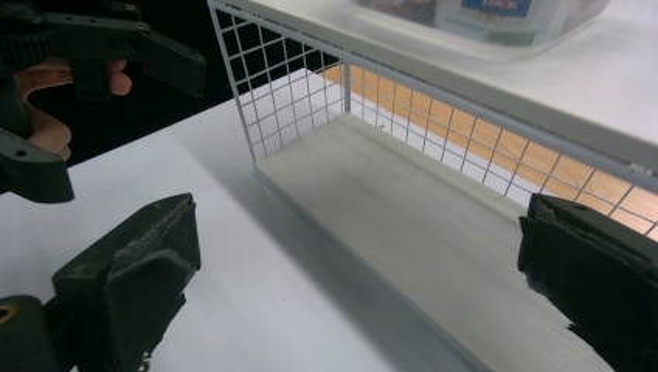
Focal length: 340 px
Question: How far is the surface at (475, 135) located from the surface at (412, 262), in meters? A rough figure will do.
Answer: roughly 0.24 meters

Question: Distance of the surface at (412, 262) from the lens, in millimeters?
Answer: That's 289 millimeters.

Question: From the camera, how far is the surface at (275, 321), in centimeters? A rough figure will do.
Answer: Its depth is about 28 centimeters.

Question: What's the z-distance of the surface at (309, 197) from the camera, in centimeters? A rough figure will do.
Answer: Its depth is about 35 centimeters.

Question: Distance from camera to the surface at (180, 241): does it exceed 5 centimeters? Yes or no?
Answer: Yes

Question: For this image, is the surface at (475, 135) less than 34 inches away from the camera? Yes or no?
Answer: Yes

